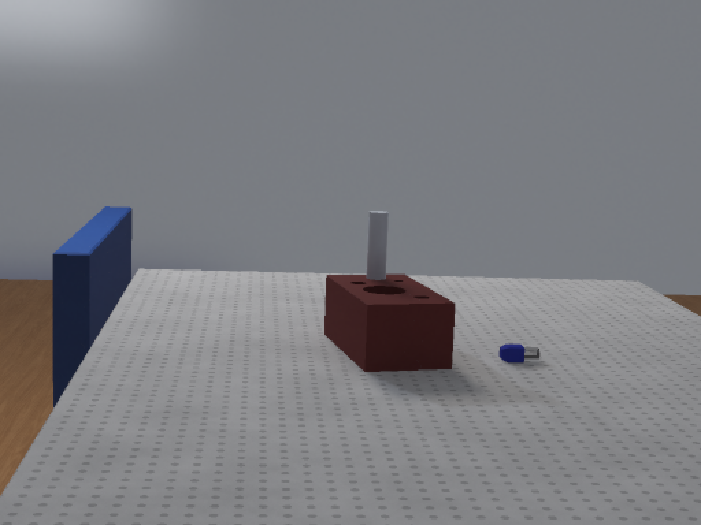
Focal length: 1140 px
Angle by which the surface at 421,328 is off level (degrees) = 90
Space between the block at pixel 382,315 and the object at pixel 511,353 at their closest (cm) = 5.5
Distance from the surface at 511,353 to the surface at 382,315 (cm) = 13.6
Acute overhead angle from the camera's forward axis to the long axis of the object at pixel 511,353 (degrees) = 85
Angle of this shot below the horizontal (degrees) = 10
